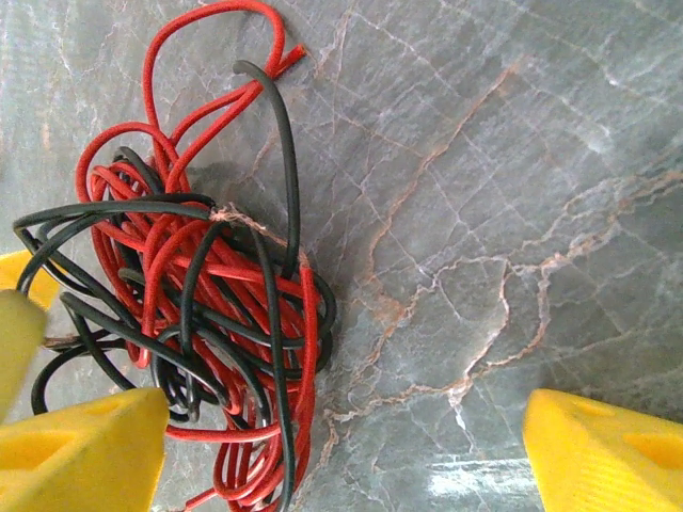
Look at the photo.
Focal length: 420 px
Q: I need the actual distance from point [235, 460] to point [101, 256], not the on-screen one. Report lengths in mm. No need to be exact. Digits only.
A: 88
Q: How far would I have to move to get from point [525, 137] to point [528, 156] in a straight line? Report lengths in mm. No need to be exact. Digits only.
A: 4
Q: Give the depth of point [56, 379] relative to the camera. Report lengths in mm. No need to be exact. Digits only.
A: 323
Q: How much distance separates the camera from point [528, 156]? Report lengths in mm. No need to be exact. Digits only.
A: 90
Q: Which one's further back, point [235, 460] or point [525, 137]?
A: point [235, 460]
Q: How far is point [418, 418] from me, looking through this camera? Report lengths in mm. No need to be exact. Digits only.
A: 115
